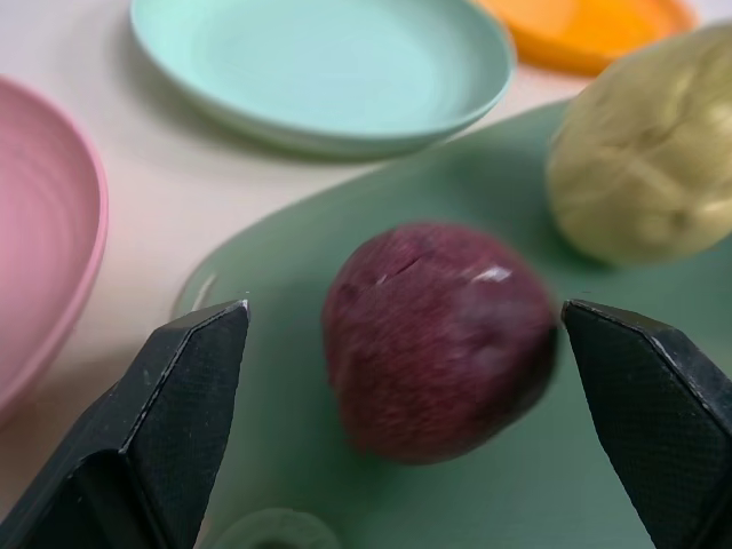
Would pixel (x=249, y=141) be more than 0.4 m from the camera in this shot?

No.

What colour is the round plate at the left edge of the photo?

The plate at the left edge is pink.

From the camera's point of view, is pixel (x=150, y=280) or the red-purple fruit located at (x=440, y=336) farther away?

Pixel (x=150, y=280).

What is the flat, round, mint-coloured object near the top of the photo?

It is a plate.

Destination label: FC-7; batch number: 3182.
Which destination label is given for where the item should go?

The destination label is FC-7.

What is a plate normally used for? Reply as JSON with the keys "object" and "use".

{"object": "plate", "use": "holding and serving food"}

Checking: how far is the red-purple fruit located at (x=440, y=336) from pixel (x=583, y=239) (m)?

Approximately 0.103 m.

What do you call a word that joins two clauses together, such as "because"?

A word that joins clauses is called a conjunction.

